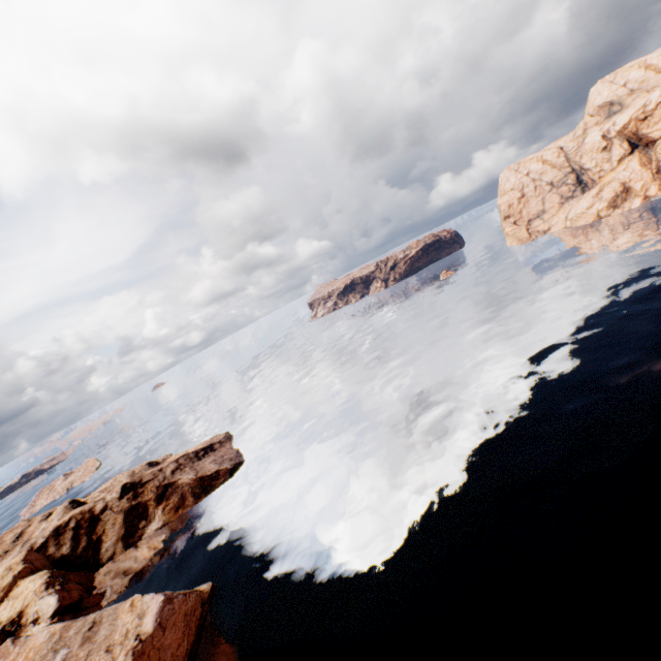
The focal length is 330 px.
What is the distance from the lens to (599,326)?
51.9 metres

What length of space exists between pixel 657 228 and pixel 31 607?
443ft

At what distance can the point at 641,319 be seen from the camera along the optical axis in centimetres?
4847

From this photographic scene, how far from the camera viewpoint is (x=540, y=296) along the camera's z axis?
73.0 metres

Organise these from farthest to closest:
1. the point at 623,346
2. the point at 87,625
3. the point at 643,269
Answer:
the point at 643,269, the point at 623,346, the point at 87,625

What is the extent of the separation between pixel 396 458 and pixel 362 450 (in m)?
7.12

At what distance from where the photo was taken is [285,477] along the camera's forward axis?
5600 cm

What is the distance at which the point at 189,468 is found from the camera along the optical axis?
6781 cm

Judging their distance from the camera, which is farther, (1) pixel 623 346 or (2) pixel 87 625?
(1) pixel 623 346

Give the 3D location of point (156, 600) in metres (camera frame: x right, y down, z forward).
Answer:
(-16.90, 26.23, 32.09)

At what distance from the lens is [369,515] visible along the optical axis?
39.5 m

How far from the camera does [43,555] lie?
5722cm

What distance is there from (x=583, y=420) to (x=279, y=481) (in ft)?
145

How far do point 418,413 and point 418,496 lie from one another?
17.2 meters

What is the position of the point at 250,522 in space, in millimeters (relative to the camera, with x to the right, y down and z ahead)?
(-12003, 28731, 49562)

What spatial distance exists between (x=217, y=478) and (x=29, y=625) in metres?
29.3

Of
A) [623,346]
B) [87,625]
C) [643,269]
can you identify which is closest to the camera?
[87,625]

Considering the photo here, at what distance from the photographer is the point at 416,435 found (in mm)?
49281

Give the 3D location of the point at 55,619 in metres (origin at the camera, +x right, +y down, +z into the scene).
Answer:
(-36.96, 38.76, 44.38)

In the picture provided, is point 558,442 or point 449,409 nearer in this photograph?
point 558,442

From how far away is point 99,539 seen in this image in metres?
59.9

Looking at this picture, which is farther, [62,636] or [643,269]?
[643,269]

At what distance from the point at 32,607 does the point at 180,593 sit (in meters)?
30.3
